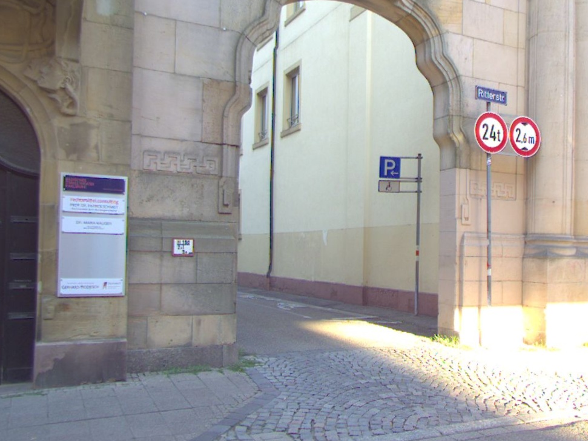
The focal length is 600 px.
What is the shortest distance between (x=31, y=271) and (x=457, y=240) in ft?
18.3

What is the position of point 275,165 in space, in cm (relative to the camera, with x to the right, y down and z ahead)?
(-54, -166, 1876)

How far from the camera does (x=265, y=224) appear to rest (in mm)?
19506

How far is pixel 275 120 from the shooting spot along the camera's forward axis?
61.9 ft

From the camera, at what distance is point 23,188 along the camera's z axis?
631 centimetres

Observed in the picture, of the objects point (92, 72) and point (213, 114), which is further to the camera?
point (213, 114)

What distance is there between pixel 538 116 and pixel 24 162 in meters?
7.01

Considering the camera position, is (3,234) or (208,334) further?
(208,334)

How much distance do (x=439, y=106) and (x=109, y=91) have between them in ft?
15.5

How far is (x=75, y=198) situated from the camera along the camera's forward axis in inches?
246

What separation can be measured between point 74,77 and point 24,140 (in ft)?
2.67

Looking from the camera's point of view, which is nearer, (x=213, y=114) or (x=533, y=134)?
(x=213, y=114)

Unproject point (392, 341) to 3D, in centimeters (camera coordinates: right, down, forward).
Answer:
(144, 169, 854)

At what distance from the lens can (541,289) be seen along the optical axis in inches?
336

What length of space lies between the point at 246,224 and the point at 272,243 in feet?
8.90

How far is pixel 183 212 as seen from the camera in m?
7.04

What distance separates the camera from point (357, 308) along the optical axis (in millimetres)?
12347

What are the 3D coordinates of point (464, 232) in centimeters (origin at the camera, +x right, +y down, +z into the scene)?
(255, 18, 867)

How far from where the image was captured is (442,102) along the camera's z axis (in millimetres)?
8718

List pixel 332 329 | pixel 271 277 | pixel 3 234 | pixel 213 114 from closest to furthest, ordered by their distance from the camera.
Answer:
pixel 3 234
pixel 213 114
pixel 332 329
pixel 271 277

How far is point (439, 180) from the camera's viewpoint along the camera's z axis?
895 centimetres

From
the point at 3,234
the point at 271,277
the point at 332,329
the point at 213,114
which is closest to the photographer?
the point at 3,234

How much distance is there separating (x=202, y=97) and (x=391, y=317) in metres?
5.56
